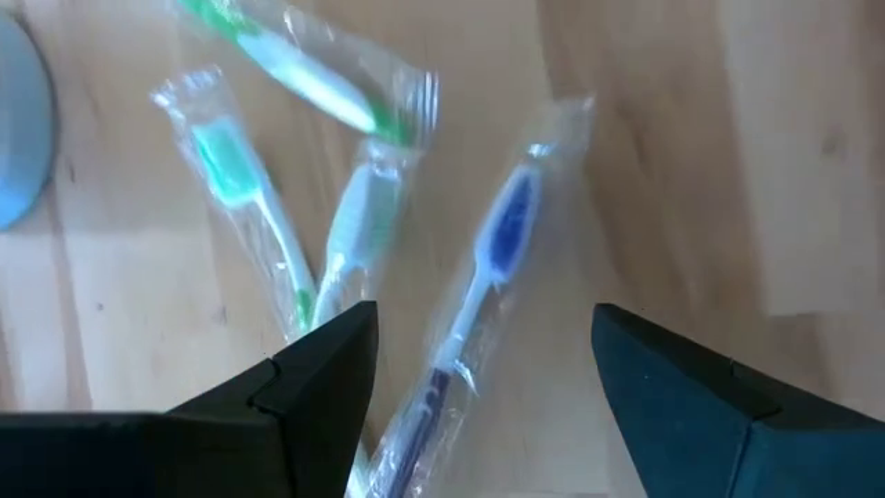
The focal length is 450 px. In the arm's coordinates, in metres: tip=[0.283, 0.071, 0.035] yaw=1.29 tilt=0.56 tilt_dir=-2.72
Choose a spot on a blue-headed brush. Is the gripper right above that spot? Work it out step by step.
Blue-headed brush: pixel (487, 270)
Going straight down, the gripper lands at: (507, 324)
Gap right in the image ≈ -0.004 m
Gap up in the image ≈ 0.015 m
Image right, in the arm's axes = (cos(yaw), sin(yaw)) = (cos(1.29), sin(1.29)) = (0.277, 0.961)
Image up, in the arm's axes = (-sin(yaw), cos(yaw)) = (-0.961, 0.277)
Move = gap right * image right + gap up * image up = -0.004 * (0.277, 0.961) + 0.015 * (-0.961, 0.277) = (-0.016, 0.000) m
Target = tip + move = (0.283, 0.071) + (-0.016, 0.000) = (0.267, 0.071) m
Length of the move = sqrt((-0.016)^2 + 0.000^2) = 0.016 m
Lined up (within 0.02 m)? 0.016 < 0.02, so yes
